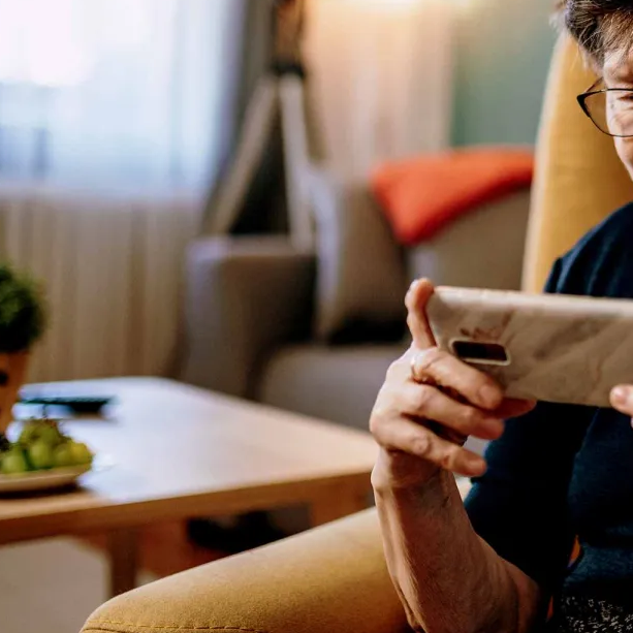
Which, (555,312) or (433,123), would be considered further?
(433,123)

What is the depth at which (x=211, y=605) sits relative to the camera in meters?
0.82

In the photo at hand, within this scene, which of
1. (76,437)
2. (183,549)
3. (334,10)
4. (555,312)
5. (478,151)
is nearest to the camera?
(555,312)

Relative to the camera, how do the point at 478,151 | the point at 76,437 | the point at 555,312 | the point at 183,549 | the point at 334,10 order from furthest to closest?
the point at 334,10, the point at 478,151, the point at 183,549, the point at 76,437, the point at 555,312

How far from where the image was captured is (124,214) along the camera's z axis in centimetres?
306

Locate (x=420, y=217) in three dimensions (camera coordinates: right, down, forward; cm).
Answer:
(25, -23, 259)

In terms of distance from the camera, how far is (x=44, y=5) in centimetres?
281

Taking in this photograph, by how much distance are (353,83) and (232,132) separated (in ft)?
1.54

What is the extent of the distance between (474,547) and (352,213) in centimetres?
184

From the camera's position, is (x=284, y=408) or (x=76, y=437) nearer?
(x=76, y=437)

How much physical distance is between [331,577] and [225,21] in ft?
8.31

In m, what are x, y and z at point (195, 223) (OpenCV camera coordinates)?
(-0.35, -0.27, 3.21)

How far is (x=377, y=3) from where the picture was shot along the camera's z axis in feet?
11.2

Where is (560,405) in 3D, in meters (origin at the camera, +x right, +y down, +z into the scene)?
(0.22, 0.08, 0.98)

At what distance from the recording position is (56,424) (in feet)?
4.20

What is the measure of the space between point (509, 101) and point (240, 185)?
887 millimetres

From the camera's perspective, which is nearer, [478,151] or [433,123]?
[478,151]

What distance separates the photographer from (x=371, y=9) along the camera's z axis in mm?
3423

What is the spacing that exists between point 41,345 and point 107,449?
5.17 feet

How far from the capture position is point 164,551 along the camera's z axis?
7.92ft

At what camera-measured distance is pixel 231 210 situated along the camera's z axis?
10.5ft

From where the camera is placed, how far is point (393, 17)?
136 inches

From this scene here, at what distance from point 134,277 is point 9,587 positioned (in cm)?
120
